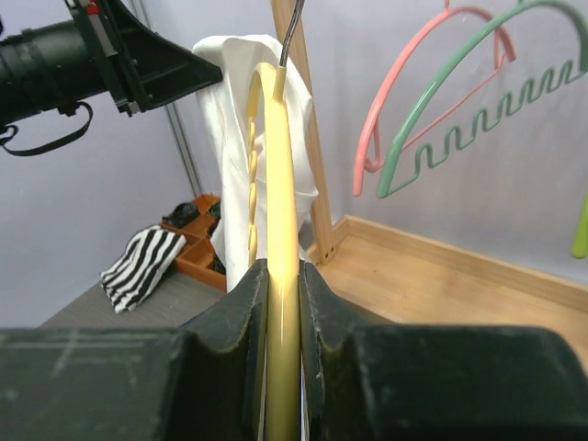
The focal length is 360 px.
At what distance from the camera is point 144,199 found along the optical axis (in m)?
1.021

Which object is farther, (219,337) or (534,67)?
(534,67)

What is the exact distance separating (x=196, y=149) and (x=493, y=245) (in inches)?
32.72

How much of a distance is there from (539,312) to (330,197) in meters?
0.499

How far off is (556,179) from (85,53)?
71.6 centimetres

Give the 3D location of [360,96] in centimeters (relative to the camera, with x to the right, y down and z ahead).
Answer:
(14.6, -26.0, 73.3)

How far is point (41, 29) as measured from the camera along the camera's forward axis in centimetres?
26.9

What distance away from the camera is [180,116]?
3.404 feet

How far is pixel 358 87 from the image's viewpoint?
72.5 centimetres

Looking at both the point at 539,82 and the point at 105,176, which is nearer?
the point at 539,82

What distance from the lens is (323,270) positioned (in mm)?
793

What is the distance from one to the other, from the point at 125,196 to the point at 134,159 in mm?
102

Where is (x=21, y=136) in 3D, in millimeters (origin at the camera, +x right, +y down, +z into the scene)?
(-555, -183, 740)

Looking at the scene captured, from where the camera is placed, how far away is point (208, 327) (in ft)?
0.262

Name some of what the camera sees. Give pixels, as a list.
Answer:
- yellow hanger [280, 184]

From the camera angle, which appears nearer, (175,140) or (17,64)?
(17,64)

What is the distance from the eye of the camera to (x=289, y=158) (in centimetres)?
15.4

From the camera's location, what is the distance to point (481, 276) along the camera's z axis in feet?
2.304
